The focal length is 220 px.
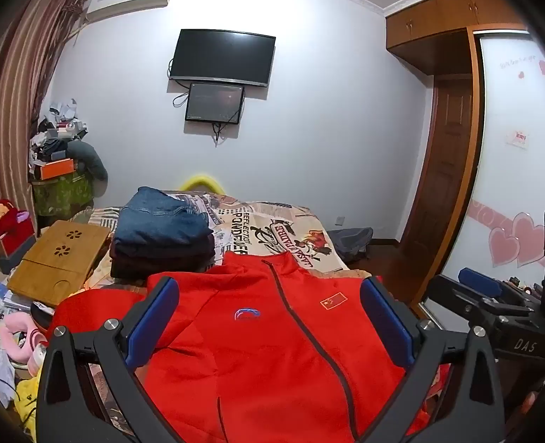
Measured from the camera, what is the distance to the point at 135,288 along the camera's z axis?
1.429 ft

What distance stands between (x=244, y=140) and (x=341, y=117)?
0.834m

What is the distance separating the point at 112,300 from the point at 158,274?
0.132 m

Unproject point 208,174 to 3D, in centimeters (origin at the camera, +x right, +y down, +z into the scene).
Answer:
(-49.2, -36.6, 160.0)

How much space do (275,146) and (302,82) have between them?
22.94 inches

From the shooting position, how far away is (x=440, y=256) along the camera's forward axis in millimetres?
1034

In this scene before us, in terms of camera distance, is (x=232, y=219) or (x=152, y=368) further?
(x=232, y=219)

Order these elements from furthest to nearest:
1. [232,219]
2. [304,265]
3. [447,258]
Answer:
[447,258] → [232,219] → [304,265]

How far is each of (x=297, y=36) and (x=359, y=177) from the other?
1.369 m

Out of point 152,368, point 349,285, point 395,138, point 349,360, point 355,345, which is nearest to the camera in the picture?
point 152,368

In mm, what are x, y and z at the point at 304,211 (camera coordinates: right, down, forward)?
(163, -52, 1087)

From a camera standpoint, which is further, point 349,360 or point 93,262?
point 93,262

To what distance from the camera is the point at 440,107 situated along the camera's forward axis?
1.483 meters

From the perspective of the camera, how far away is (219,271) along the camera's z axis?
50.8cm

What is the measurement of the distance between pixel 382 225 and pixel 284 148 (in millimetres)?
1381

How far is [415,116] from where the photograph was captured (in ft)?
5.619

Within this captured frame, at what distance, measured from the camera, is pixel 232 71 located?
125.1 cm

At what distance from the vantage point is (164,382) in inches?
8.54

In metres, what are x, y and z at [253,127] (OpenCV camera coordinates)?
(-0.143, -0.708, 1.524)

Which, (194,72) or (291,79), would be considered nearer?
(194,72)

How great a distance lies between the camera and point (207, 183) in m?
1.606

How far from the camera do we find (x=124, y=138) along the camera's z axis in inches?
52.15

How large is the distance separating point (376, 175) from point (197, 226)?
1.899 metres
